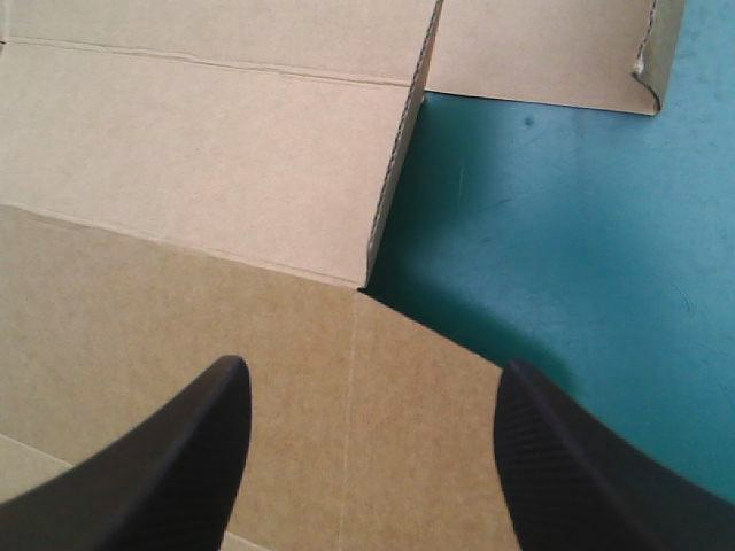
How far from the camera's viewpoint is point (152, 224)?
32.0cm

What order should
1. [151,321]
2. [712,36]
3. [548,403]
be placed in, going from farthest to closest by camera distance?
1. [151,321]
2. [712,36]
3. [548,403]

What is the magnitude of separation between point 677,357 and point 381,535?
0.562ft

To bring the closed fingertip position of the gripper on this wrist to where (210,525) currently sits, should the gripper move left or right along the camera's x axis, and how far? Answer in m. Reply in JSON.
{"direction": "left", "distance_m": 0.028}

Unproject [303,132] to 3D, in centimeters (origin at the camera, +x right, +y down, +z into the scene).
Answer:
(-3.2, -6.0, 29.5)

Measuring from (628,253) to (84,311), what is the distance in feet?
0.997

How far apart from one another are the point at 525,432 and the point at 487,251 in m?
0.172

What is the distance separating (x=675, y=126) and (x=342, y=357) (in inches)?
7.13

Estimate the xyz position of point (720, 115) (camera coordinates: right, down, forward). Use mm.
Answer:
(141, -53, 228)

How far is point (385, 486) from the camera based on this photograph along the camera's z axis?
0.962 feet

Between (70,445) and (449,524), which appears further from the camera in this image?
(70,445)

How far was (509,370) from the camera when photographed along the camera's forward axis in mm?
112

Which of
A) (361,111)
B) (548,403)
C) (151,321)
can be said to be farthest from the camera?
(151,321)

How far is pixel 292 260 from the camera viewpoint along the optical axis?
11.36 inches

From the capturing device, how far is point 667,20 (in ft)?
0.743

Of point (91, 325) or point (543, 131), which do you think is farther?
point (91, 325)

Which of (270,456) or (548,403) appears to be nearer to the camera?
(548,403)

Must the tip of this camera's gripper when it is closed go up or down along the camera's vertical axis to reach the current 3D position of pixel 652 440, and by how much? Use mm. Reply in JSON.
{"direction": "down", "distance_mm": 52}

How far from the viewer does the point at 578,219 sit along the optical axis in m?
0.252

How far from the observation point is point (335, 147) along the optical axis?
28.9 cm

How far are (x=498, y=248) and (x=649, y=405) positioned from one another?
9.4 centimetres

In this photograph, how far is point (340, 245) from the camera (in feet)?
0.922

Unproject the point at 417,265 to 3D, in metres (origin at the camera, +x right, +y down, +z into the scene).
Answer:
(0.026, 0.009, 0.283)

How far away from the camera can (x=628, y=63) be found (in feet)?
0.783

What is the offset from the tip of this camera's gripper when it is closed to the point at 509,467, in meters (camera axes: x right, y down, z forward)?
(0.026, 0.010, -0.012)

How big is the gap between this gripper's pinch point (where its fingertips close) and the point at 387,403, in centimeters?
16.5

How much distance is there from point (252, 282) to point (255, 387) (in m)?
0.058
